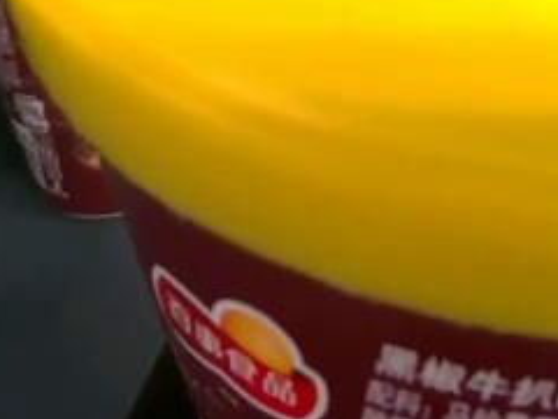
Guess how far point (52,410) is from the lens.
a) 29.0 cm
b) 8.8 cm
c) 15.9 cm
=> a
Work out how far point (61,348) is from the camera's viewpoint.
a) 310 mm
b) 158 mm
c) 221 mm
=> a
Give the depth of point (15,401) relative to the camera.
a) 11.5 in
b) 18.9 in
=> a
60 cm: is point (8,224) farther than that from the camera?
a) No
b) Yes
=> a
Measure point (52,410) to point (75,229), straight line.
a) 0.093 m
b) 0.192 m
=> a
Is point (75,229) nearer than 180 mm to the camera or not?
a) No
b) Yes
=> a
